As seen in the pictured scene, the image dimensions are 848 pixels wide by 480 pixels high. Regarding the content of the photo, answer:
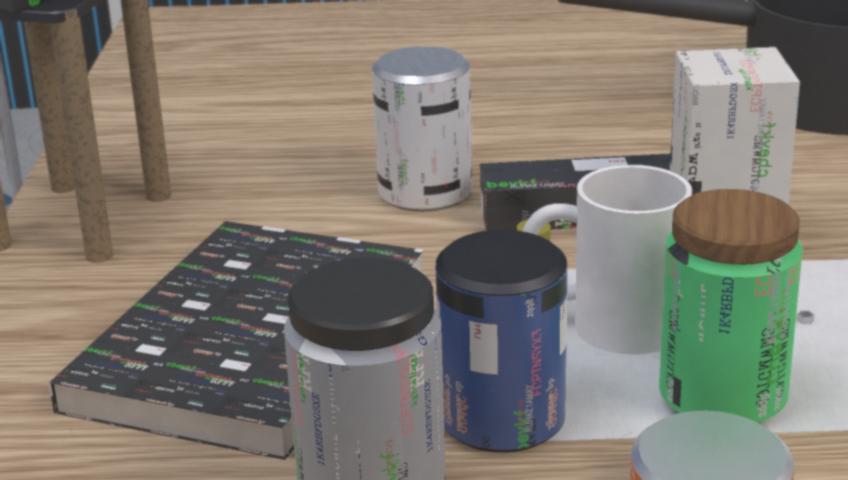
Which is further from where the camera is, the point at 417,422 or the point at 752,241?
the point at 752,241

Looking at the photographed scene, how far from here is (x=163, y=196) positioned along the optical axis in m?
1.158

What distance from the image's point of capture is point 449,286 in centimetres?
80.6

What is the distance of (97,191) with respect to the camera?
3.433 feet

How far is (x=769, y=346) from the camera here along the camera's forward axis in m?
0.830

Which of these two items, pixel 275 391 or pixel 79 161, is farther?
pixel 79 161

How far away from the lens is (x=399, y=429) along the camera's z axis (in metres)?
0.737

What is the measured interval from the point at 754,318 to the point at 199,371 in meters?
0.329

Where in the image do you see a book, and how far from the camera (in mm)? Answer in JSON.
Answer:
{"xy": [209, 343], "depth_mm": 918}

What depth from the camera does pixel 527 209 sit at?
1084mm

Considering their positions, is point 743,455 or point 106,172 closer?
point 743,455

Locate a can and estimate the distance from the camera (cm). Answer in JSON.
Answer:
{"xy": [503, 339], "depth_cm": 80.4}

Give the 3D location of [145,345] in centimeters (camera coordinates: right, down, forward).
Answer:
(-17.4, 6.6, 91.8)

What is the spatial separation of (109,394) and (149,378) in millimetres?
26

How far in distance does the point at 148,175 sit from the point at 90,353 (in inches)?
10.49

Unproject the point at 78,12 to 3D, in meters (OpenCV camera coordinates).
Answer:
(-0.233, -0.153, 0.993)

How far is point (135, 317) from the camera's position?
0.950m

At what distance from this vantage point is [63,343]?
96.9 cm

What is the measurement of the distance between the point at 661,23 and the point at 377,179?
19.00 inches
